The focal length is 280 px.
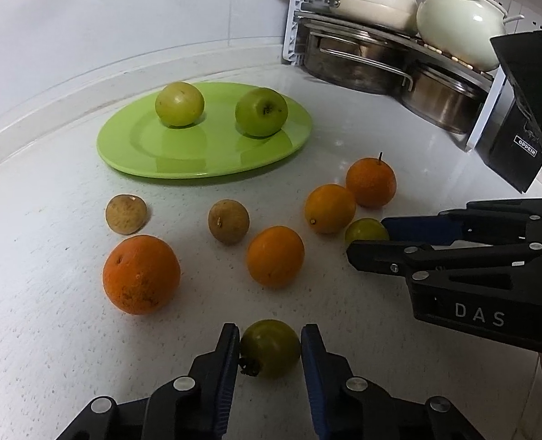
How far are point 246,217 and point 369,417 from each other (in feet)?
0.45

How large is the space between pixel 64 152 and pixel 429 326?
38.9 centimetres

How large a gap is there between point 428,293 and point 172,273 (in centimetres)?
11.6

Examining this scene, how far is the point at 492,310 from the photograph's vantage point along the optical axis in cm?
6.5

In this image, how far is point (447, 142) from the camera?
0.37 meters

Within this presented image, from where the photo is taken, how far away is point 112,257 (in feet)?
0.41

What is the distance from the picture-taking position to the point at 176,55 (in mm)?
391

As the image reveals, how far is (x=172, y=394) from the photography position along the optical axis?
6.3cm

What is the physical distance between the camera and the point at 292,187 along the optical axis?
0.23m

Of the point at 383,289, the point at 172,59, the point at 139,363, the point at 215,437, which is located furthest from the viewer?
the point at 172,59

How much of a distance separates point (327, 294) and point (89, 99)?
0.41 m

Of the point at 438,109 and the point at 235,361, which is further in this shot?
the point at 438,109

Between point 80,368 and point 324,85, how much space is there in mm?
506

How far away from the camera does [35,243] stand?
16.5 cm

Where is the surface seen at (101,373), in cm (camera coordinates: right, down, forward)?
(-9.0, 7.7, 11.1)

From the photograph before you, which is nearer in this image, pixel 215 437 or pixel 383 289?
pixel 215 437

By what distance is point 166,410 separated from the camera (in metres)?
0.06

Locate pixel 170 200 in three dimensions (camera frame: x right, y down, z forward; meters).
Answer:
(-0.077, -0.016, 0.205)

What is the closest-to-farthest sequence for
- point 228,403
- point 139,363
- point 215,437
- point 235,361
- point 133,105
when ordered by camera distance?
point 215,437
point 228,403
point 235,361
point 139,363
point 133,105

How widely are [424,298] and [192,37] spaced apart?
49.8 cm

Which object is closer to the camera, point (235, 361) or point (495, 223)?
point (235, 361)

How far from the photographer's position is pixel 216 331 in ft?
0.45

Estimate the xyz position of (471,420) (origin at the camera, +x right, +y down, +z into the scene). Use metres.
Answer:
(0.122, 0.113, 0.101)
